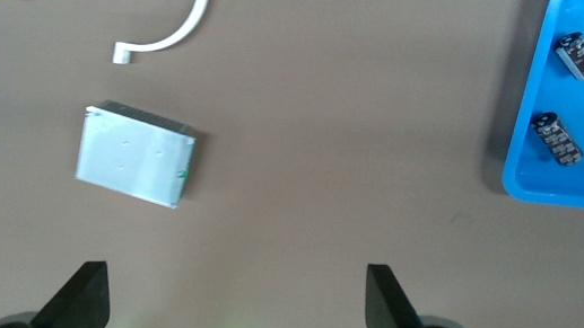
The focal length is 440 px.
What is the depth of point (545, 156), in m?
0.530
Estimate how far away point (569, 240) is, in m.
0.565
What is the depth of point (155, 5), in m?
0.508
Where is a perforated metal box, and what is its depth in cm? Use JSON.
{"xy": [137, 151], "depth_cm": 52.4}
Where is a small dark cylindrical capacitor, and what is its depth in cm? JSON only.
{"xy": [548, 125], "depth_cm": 49.3}
